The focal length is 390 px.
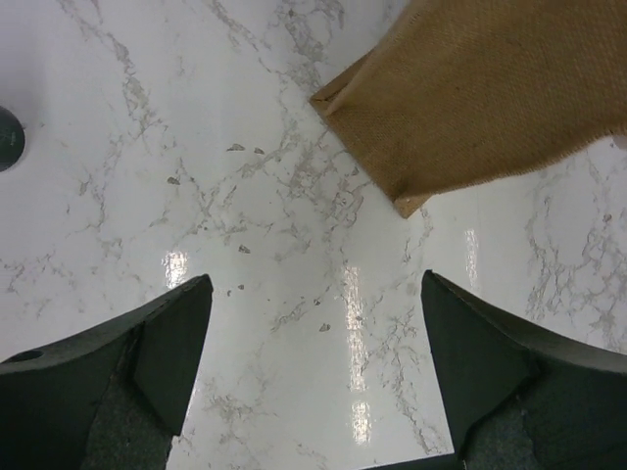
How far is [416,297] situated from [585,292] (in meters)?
0.199

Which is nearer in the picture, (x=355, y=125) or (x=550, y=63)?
(x=550, y=63)

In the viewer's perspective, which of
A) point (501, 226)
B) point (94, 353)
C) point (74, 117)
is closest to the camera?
point (94, 353)

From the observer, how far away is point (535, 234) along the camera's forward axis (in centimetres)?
40.4

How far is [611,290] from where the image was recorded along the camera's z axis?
423 mm

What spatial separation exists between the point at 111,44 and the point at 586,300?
534 mm

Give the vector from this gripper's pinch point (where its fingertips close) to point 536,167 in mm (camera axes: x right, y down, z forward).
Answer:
(115, -55, 49)

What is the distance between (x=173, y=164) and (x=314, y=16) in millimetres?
194

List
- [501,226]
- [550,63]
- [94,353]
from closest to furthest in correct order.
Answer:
[94,353], [550,63], [501,226]

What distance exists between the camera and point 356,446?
1.189 ft

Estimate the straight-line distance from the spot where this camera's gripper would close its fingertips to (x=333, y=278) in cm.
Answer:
21.3

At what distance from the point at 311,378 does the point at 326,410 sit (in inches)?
1.37

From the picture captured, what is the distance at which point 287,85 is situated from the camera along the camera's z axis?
355 millimetres

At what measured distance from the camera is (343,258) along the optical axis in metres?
0.363

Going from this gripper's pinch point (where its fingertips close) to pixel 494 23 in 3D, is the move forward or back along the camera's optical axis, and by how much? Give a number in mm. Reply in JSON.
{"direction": "forward", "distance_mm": 28}

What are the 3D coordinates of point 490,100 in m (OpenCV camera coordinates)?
(0.099, -0.079, 0.221)

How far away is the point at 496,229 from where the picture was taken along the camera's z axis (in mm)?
395

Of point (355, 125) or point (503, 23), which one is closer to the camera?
point (503, 23)

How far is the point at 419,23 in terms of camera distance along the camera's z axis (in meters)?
0.187

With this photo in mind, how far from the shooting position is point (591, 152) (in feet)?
1.379

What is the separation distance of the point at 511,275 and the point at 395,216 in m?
0.143

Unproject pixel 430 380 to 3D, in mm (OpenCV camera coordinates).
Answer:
(110, 142, 378)

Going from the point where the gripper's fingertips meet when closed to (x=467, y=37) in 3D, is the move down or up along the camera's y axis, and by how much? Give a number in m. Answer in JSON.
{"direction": "up", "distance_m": 0.120}

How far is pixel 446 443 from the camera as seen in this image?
0.381 metres

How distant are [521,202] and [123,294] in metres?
0.397

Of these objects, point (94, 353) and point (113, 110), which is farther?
point (113, 110)

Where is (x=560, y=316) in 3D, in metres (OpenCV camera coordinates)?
(0.260, 0.086, 0.409)
